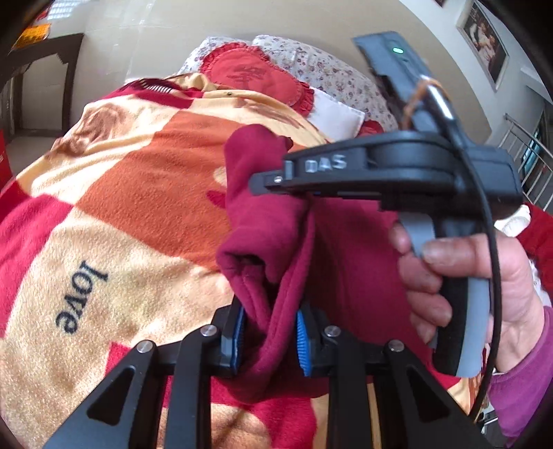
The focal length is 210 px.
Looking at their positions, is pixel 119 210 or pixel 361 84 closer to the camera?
pixel 119 210

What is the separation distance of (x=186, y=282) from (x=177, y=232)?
0.147ft

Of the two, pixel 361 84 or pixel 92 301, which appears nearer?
pixel 92 301

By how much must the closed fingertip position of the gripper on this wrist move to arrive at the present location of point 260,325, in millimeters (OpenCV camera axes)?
(-3, 7, -38)

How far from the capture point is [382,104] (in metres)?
0.799

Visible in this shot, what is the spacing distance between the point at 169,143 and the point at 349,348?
26.2cm

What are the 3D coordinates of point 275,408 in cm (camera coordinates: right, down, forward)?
(0.6, 12.3, 11.4)

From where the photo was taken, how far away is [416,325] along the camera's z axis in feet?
0.316

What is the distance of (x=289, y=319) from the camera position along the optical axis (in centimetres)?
9.0

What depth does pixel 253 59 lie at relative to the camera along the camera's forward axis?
0.582 metres

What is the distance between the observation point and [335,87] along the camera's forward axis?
0.735 metres

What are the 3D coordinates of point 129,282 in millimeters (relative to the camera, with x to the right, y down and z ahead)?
(-97, 32, 123)

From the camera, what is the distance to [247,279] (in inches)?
4.00

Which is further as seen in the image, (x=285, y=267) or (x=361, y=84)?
(x=361, y=84)

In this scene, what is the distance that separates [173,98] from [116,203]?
0.258 m

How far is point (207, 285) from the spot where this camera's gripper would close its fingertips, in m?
0.053

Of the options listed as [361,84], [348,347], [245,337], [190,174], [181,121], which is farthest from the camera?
[361,84]

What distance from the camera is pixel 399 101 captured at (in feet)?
0.228

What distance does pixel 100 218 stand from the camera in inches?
5.13

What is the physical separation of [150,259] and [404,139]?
0.554 feet

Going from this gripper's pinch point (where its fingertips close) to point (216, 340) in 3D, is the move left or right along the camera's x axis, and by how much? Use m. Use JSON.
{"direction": "left", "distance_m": 0.020}

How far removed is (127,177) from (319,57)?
95.1 cm

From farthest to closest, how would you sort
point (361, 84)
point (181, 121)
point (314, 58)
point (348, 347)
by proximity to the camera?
point (361, 84)
point (314, 58)
point (181, 121)
point (348, 347)

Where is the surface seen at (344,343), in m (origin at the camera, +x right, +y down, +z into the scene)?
(0.029, 0.040, 0.068)

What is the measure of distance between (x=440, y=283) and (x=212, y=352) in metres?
0.116

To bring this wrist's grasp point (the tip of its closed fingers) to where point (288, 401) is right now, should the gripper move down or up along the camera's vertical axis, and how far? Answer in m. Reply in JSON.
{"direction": "down", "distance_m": 0.088}

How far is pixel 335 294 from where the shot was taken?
0.509ft
